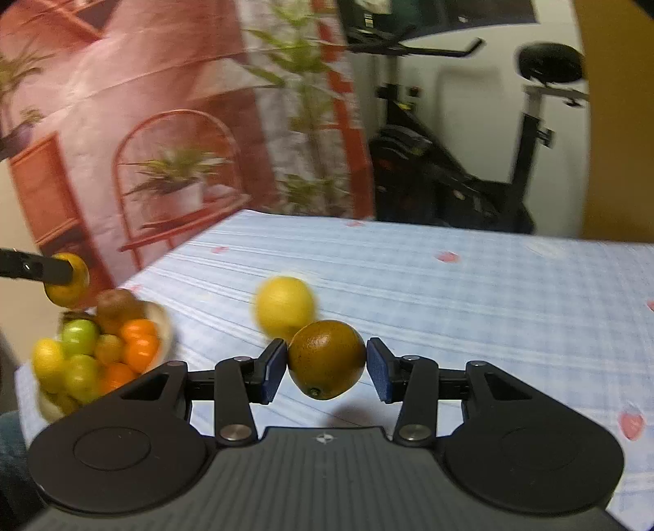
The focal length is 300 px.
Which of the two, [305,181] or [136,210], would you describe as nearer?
[136,210]

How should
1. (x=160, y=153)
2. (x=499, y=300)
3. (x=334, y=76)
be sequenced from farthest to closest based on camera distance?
(x=334, y=76), (x=160, y=153), (x=499, y=300)

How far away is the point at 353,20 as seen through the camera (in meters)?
1.24

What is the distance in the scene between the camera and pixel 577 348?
179 millimetres

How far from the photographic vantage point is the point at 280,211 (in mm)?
1059

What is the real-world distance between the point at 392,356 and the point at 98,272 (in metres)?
0.99

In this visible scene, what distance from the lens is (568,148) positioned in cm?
75.4

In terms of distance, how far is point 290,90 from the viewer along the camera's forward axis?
0.91 meters

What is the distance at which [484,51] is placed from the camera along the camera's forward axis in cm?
83.2

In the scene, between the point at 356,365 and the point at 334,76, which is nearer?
the point at 356,365

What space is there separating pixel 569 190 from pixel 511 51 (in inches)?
22.03

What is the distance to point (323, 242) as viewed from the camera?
43.7 centimetres

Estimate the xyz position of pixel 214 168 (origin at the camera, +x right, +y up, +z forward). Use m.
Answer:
(-0.350, 0.321, 0.883)

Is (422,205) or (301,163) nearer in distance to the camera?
(301,163)

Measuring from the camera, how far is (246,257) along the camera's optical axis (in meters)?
0.44

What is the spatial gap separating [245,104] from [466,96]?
0.88 m

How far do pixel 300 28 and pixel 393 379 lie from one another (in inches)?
45.40

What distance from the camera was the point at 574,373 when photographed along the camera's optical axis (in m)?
0.16

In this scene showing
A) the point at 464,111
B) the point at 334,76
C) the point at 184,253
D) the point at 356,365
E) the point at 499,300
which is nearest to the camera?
the point at 356,365

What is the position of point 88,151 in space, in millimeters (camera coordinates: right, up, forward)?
(-689, 345, 638)

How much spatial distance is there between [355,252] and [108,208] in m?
0.79

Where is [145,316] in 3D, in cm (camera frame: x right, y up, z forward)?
(-20.7, -5.4, 30.4)

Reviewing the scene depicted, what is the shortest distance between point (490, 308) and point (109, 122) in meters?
0.99
